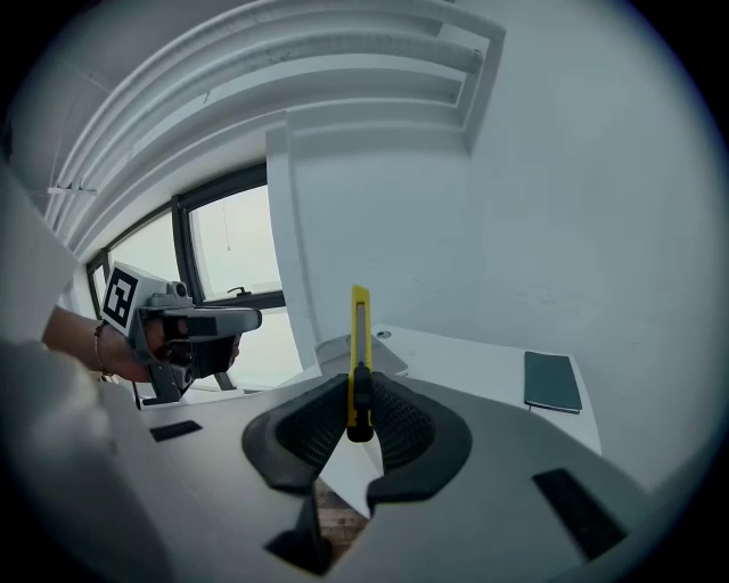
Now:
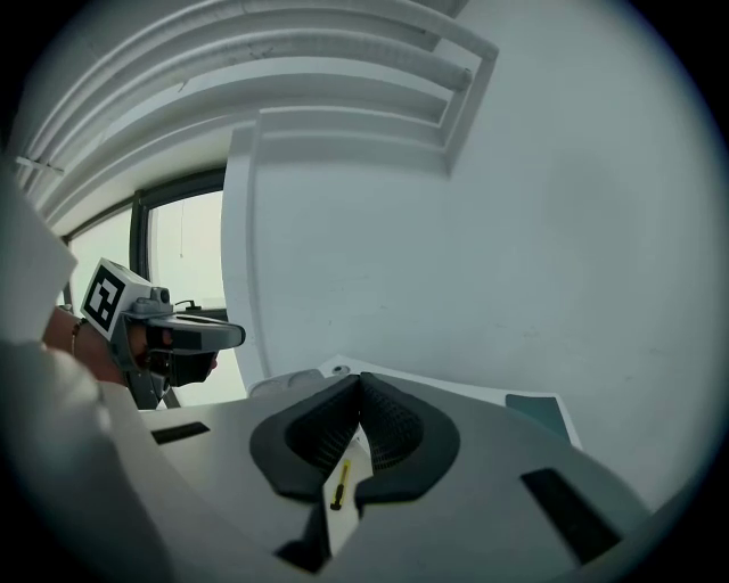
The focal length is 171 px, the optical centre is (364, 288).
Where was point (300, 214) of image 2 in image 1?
[338, 203]
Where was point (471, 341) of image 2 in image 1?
[497, 309]
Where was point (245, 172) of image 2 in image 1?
[285, 168]
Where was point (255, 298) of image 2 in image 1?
[306, 278]
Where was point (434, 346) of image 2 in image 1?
[463, 315]
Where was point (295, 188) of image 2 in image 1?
[331, 180]
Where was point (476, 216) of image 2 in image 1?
[498, 193]
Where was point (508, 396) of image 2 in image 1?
[526, 354]
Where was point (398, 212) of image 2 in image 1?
[425, 193]
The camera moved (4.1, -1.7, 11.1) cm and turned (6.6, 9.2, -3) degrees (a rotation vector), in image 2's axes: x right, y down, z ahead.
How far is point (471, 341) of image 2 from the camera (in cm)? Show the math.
Match in image 1: (497, 309)
Lens distortion: too large to triangulate
Depth ≈ 70.5 cm
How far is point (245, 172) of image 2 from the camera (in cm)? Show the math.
Match in image 1: (285, 168)
Lens distortion: too large to triangulate
Depth ≈ 52.3 cm
